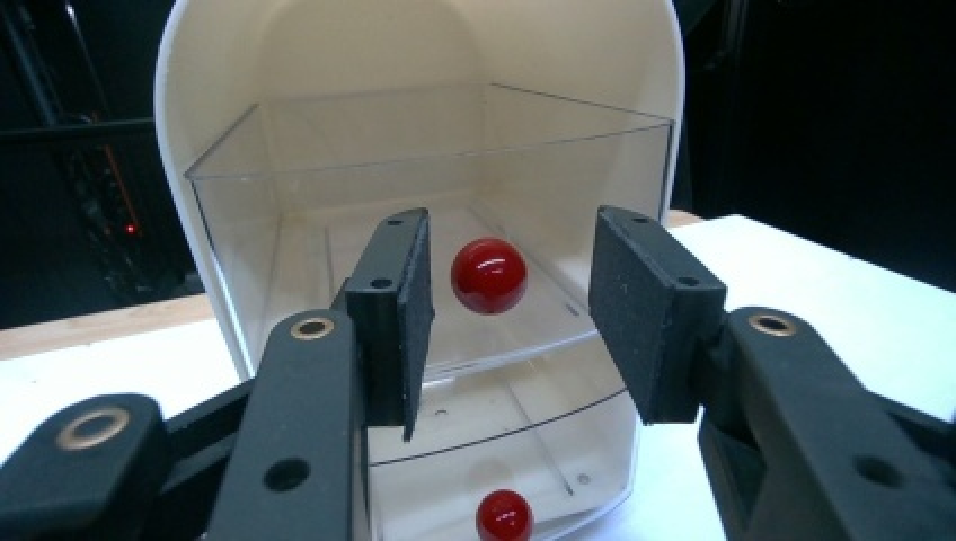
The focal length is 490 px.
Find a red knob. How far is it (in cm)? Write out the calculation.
Location: (488, 276)
Endpoints: (489, 237), (489, 314)
Size in pixels = 314 − 237 = 77 px
Real size ≈ 1.6 cm
Depth = focal length × real size ÷ size in pixels = 490 × 1.6 ÷ 77 = 10.2 cm
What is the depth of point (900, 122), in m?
1.044
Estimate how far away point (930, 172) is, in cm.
101.3
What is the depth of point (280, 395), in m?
0.060
